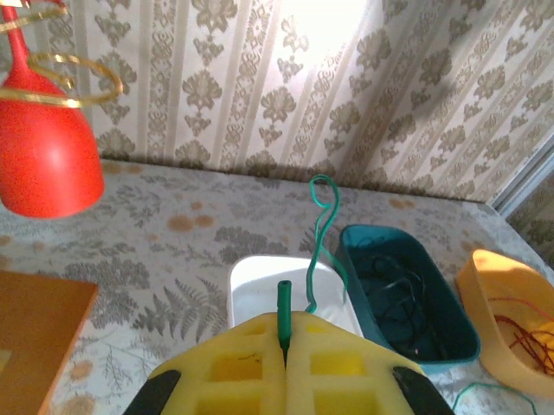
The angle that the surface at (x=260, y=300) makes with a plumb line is 87°.
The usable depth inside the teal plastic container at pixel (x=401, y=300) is 63 millimetres.
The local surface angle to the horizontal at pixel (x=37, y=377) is 1°.
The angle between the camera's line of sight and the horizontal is 38°.
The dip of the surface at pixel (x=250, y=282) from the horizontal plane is 78°.
